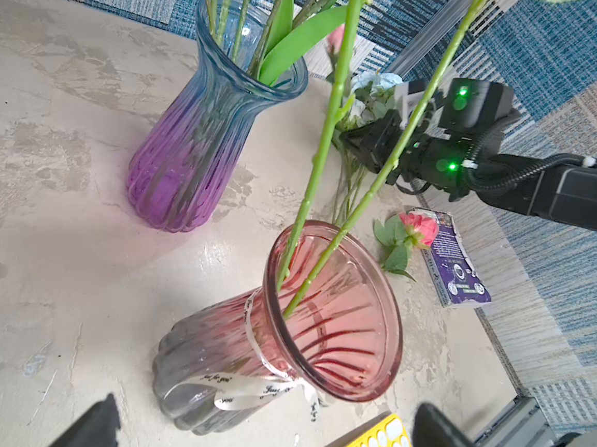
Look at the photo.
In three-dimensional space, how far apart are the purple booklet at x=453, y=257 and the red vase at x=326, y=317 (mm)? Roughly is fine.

Just about 570 mm.

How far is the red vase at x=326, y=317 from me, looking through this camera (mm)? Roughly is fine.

That's 252 mm.

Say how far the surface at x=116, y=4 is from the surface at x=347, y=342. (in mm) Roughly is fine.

approx 593 mm

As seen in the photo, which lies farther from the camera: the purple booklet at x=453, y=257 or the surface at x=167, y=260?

Probably the purple booklet at x=453, y=257.

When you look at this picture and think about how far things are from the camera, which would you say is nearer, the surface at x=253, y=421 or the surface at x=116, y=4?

That would be the surface at x=253, y=421.

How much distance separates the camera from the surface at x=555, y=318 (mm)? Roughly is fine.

It's about 691 mm away.

